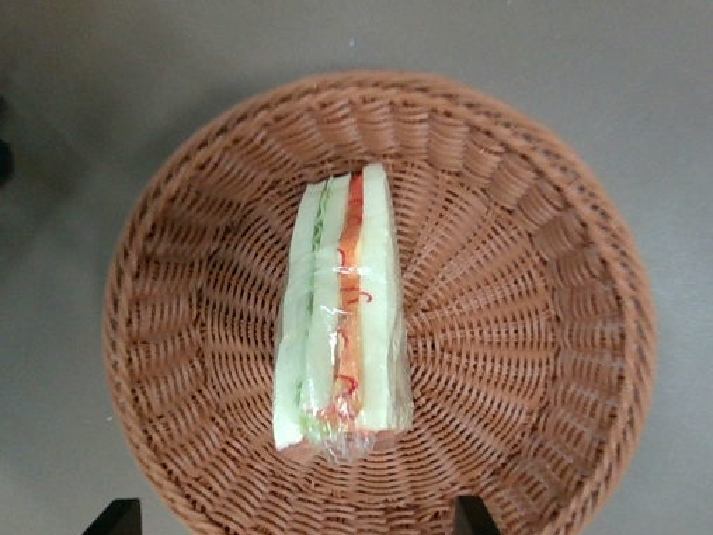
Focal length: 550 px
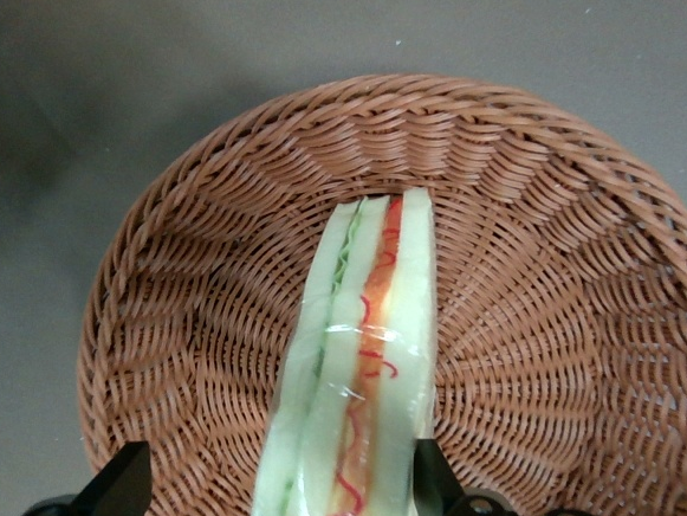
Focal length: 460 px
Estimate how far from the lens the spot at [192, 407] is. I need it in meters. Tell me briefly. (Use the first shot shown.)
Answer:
Roughly 0.339 m from the viewpoint.
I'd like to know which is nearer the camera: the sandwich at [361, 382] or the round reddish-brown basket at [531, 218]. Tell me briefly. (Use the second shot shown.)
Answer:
Should be the sandwich.
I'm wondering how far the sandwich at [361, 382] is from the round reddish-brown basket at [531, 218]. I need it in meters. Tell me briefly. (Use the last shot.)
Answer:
approx 0.123 m
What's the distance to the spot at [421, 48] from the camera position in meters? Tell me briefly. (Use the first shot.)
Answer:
Somewhere near 0.316 m.
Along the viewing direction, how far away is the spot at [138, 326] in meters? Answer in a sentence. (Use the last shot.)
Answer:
That's 0.222 m.
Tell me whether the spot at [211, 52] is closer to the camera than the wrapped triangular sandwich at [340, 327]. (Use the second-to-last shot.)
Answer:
no
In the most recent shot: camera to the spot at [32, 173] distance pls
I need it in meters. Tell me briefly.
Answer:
0.258 m.
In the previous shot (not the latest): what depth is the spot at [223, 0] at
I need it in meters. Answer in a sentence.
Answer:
I'd say 0.329 m.
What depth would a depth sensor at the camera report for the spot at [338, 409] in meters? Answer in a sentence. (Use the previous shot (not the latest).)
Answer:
It's about 0.217 m away.
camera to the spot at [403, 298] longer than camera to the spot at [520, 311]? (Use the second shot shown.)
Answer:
no
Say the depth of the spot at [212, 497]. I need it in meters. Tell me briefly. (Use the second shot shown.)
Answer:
About 0.251 m from the camera.
